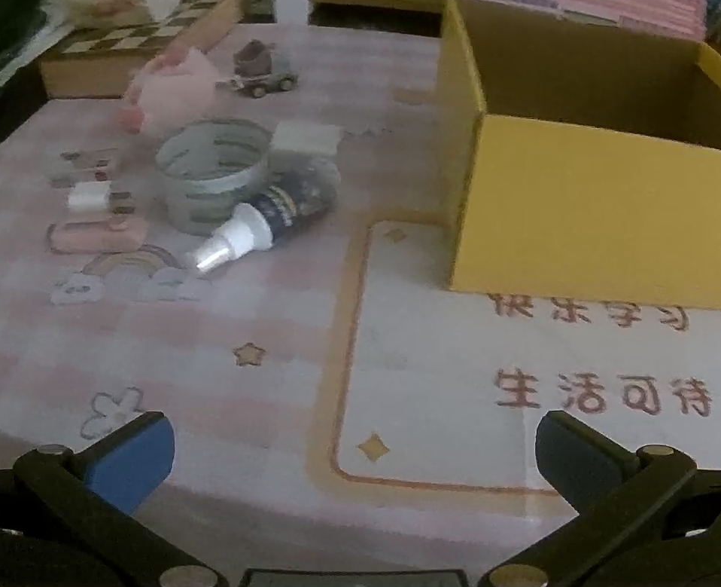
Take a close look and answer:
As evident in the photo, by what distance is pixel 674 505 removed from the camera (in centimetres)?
7.5

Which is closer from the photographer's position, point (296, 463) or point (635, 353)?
point (296, 463)

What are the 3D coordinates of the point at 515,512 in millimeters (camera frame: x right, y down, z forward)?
(70, 100, 236)

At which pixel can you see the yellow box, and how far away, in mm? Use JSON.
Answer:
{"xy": [635, 203], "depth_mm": 275}

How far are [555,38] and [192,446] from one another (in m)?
0.389

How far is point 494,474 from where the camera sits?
0.250 metres

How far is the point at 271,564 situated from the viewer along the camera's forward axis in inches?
8.52

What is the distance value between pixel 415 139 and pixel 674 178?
24.0cm

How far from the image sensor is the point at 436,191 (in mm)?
403

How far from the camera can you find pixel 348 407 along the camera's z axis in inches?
10.80

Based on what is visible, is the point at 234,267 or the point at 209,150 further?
the point at 209,150

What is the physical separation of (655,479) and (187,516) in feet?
0.682

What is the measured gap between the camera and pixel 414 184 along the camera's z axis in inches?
16.10

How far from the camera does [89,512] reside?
2.68 inches

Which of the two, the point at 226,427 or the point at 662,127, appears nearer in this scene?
the point at 226,427

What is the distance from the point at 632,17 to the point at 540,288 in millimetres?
471

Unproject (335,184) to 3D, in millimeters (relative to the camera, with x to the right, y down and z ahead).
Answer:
(-16, -72, 366)

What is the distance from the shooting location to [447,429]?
10.53 inches
